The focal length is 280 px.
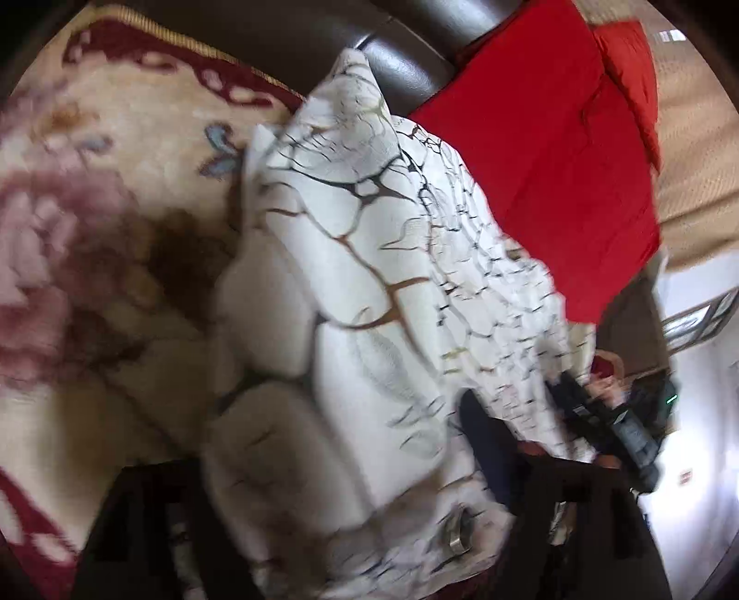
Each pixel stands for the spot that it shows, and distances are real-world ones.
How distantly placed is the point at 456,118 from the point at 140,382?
1.460ft

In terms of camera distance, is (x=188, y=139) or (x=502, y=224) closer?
(x=188, y=139)

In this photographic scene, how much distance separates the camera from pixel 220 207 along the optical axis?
149 millimetres

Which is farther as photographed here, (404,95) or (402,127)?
(404,95)

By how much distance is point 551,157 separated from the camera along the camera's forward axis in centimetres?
38.6

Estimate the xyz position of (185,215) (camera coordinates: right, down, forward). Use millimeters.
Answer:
(-107, -59, 132)

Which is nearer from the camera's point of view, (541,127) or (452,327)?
(452,327)

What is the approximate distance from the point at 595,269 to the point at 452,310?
735 mm

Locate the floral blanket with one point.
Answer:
(115,222)

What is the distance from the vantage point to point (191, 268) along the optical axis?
12.8 centimetres

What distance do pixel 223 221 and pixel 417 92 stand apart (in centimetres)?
32.0

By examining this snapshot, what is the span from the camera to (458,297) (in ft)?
0.641

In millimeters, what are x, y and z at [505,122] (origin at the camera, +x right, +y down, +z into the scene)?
(215, -305, 325)

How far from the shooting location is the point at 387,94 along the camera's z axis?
0.923 feet

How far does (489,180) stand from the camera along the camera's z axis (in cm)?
38.4

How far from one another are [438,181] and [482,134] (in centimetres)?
26.1

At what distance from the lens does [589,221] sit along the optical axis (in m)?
0.508

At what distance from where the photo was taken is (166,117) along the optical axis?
14.2cm
